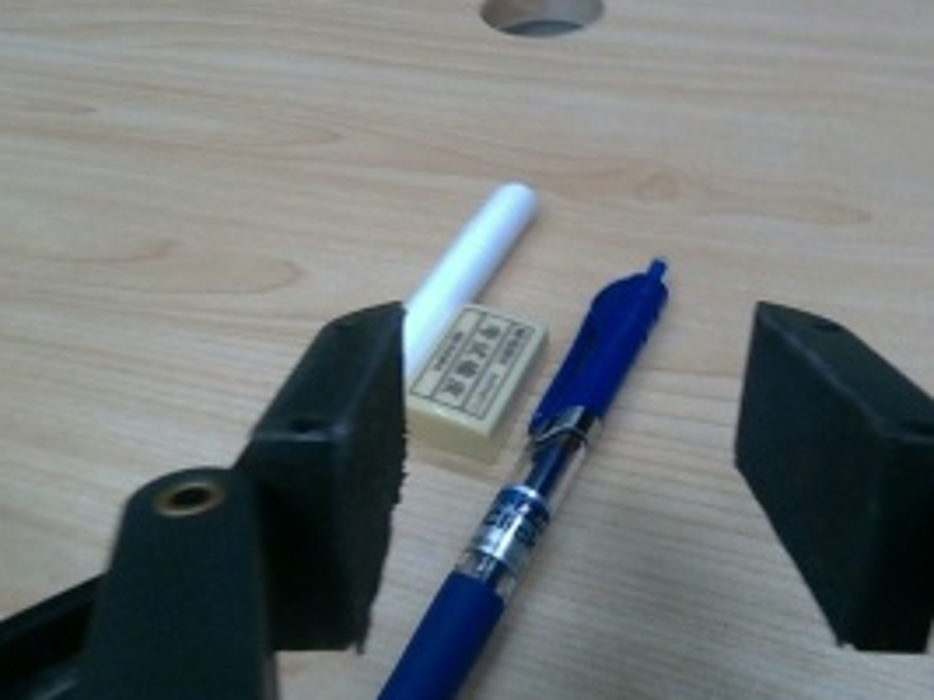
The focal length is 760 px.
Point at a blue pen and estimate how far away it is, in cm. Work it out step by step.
Pixel: (460, 617)
Edges: (495, 501), (544, 528)
Span in pixels = sqrt((544 - 495)^2 + (528 - 501)^2) = 56 px
Physical span: about 1.0 cm
Distance from the camera = focal length * physical span / span in pixels = 760 * 1.0 / 56 = 13.6 cm
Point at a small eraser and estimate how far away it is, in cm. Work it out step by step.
Pixel: (467, 386)
Edges: (443, 445), (499, 313)
Span in pixels = sqrt((499 - 443)^2 + (445 - 313)^2) = 143 px
Physical span: about 3.3 cm
Distance from the camera = focal length * physical span / span in pixels = 760 * 3.3 / 143 = 17.5 cm
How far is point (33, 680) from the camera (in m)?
0.063
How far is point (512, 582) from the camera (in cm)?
13.7
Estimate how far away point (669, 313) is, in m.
0.188
